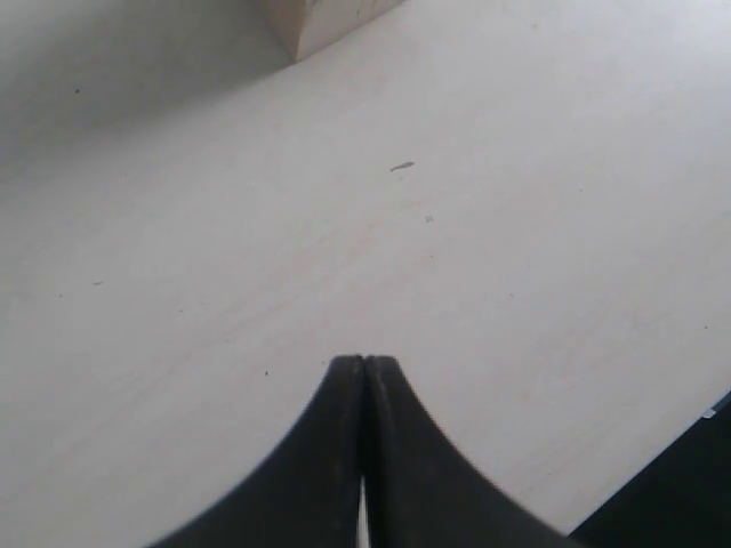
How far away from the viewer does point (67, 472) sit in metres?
0.259

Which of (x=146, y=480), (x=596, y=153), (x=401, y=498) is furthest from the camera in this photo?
(x=596, y=153)

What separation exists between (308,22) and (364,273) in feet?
0.406

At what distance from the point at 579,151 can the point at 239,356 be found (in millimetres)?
219

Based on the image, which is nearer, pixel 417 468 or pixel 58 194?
pixel 417 468

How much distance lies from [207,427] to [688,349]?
267 millimetres

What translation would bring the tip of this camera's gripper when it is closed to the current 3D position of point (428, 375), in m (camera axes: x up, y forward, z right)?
(-0.034, 0.175, 0.033)

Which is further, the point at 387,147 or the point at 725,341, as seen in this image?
the point at 725,341

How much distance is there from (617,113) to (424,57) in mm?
119

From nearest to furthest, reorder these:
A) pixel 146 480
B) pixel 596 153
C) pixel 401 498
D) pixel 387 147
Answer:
pixel 401 498 → pixel 146 480 → pixel 387 147 → pixel 596 153

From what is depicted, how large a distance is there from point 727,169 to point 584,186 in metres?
0.095

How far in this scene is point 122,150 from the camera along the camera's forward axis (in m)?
0.276

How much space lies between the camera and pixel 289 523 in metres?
0.062

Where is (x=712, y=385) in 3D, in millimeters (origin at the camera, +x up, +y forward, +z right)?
(-78, 325, 199)

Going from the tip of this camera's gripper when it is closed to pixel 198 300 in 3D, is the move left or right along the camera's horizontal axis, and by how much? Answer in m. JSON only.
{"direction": "left", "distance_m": 0.083}

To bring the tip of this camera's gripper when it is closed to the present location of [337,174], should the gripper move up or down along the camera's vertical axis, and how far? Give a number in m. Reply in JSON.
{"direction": "up", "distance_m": 0.071}

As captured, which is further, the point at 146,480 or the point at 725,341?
the point at 725,341

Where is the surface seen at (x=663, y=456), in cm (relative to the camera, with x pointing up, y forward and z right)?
(-11.5, 31.5, 16.6)

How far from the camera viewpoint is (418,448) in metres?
0.081

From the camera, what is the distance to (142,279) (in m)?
0.273

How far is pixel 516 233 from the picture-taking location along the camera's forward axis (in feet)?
1.021

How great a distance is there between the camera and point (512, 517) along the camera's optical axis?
0.212 feet

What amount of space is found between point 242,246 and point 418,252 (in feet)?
0.301

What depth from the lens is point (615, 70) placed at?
0.332m

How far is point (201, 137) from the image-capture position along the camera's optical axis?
0.284 meters

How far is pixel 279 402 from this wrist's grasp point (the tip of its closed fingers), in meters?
0.171

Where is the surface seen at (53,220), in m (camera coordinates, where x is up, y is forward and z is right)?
(0.013, 0.268, -0.147)
